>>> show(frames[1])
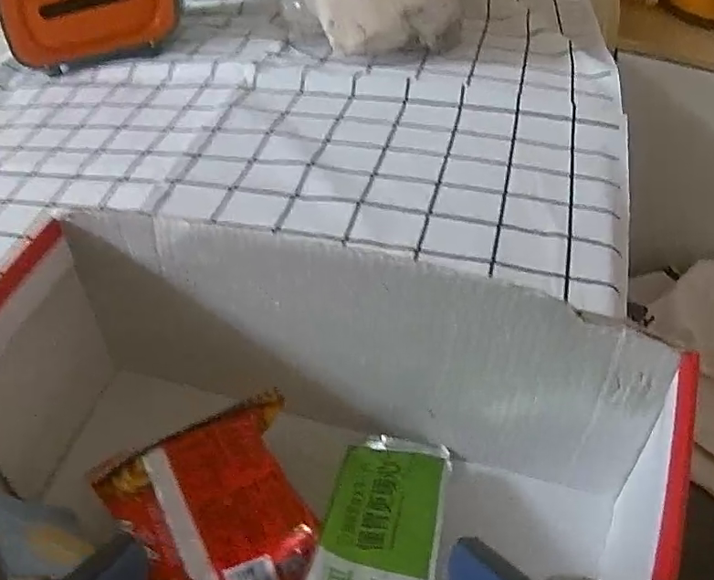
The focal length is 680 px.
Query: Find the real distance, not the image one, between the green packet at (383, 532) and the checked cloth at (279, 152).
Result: 34.1 cm.
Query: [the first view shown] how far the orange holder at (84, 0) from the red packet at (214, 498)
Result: 56.4 cm.
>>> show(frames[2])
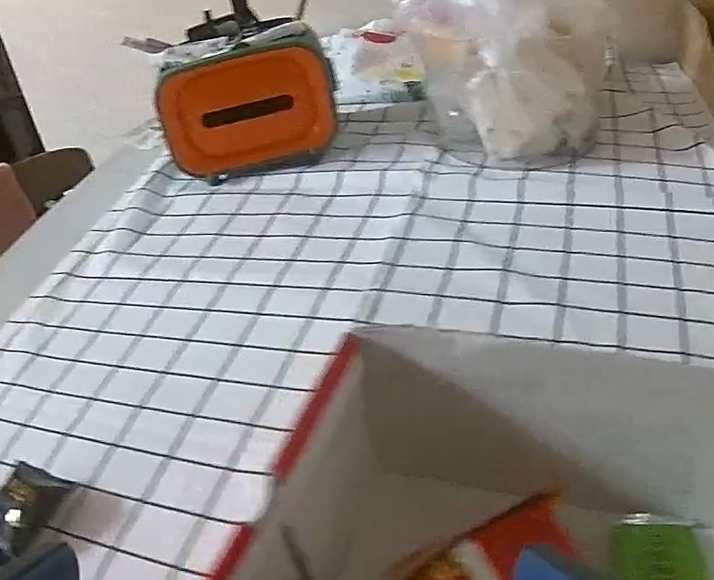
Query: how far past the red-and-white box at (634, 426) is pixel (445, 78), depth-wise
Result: 35.8 cm.
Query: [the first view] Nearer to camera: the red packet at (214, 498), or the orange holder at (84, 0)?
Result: The red packet.
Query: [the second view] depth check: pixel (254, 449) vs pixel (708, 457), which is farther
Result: Pixel (254, 449).
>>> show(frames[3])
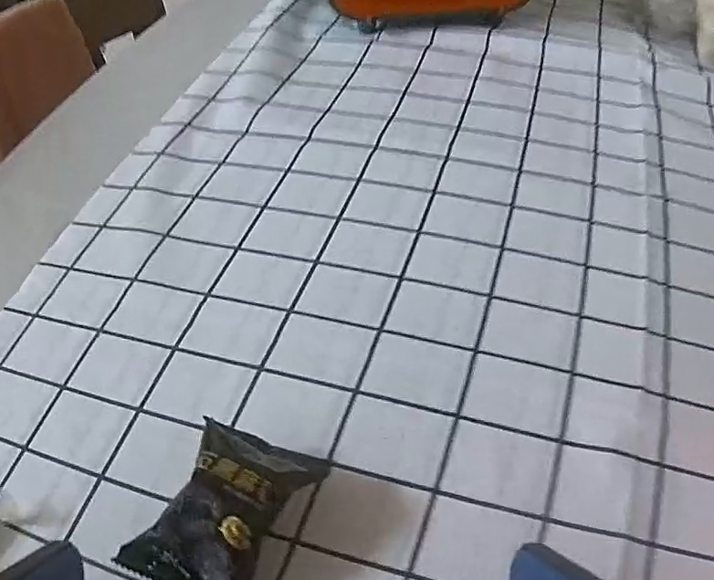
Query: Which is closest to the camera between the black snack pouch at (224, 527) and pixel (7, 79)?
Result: The black snack pouch at (224, 527).
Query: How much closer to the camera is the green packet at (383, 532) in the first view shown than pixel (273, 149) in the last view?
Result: 20.1 cm.
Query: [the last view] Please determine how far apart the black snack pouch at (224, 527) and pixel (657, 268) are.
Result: 26.8 cm.
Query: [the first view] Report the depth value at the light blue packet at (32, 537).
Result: 23.7 cm.
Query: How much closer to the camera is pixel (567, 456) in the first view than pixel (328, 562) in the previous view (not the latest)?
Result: 5.0 cm.
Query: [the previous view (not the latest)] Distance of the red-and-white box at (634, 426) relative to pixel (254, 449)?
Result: 24.0 cm.
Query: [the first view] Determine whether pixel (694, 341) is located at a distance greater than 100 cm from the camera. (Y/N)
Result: N.
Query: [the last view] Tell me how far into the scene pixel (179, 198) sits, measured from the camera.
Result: 41.9 cm.
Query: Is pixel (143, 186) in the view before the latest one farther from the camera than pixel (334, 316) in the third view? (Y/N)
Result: Y.
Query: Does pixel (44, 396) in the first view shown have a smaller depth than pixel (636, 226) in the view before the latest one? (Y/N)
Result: Y.
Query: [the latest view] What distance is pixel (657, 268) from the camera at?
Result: 35.5 cm.
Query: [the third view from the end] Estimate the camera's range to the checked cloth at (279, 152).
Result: 51.6 cm.
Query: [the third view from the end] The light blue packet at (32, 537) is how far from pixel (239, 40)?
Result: 57.3 cm.
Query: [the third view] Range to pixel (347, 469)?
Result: 27.9 cm.
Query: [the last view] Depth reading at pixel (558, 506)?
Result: 26.0 cm.
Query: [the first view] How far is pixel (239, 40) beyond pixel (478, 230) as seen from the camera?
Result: 24.1 cm.
